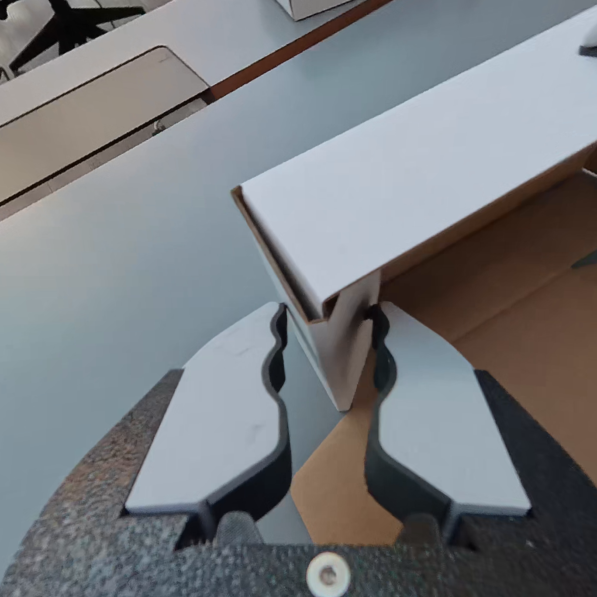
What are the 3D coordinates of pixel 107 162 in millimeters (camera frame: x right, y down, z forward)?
(-154, -108, 320)

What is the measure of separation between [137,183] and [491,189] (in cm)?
26.2

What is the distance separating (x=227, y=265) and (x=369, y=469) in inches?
7.00

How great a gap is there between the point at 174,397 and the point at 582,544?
84 millimetres

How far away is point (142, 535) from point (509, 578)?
0.056 meters

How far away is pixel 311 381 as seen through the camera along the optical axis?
183 millimetres

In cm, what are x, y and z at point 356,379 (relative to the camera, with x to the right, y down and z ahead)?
(2.9, 4.1, 16.7)

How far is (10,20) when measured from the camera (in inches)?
89.13

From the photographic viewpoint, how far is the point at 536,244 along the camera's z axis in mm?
197

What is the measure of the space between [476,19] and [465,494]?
393mm

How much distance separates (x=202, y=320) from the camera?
215 millimetres

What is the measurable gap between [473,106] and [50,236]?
27.9cm

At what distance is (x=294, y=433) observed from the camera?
0.561 feet

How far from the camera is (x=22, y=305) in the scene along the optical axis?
0.244 meters

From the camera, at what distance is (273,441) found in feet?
0.232

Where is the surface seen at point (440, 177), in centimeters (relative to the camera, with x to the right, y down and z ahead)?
(3.9, -3.2, 9.7)

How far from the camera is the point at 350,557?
0.047 m

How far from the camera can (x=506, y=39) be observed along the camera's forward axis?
0.294m
